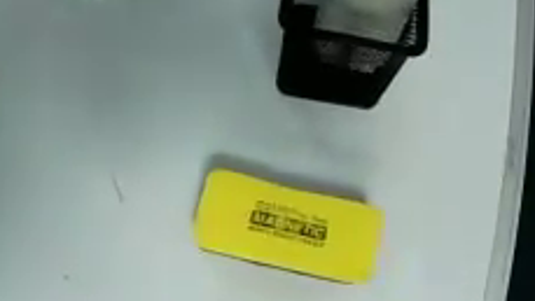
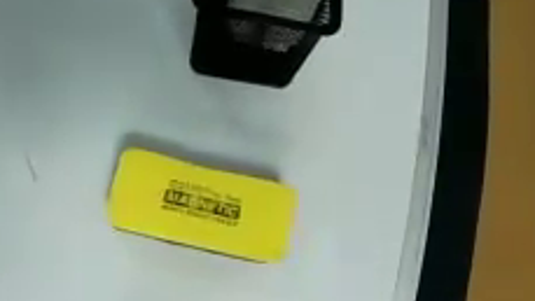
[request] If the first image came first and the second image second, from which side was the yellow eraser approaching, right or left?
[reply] Right
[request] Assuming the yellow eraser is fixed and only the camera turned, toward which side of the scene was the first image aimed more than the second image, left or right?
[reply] Left
